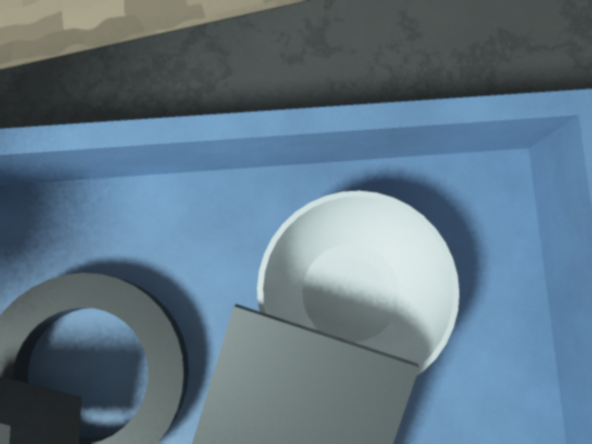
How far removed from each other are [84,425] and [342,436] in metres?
0.16

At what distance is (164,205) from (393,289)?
15.0 centimetres

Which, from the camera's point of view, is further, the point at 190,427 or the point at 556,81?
the point at 556,81

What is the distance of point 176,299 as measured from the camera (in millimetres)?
409

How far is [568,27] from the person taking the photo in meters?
0.44

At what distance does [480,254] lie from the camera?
417mm

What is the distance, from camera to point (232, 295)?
0.41 metres

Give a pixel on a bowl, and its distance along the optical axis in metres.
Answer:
(363,275), 0.409 metres

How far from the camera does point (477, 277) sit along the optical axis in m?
0.41

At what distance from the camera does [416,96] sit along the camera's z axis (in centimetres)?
43.3

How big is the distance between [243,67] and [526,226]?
206mm

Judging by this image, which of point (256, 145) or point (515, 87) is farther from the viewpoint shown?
point (515, 87)

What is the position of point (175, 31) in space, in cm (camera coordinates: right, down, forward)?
(-7.8, -12.3, 43.5)

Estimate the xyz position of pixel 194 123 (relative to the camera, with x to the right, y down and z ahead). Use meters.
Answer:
(-0.053, -0.051, 0.350)

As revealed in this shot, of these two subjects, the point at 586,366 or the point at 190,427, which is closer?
the point at 586,366

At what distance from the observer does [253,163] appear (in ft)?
1.34

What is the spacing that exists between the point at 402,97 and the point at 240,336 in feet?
0.62

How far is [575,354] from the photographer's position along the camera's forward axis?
0.38 metres
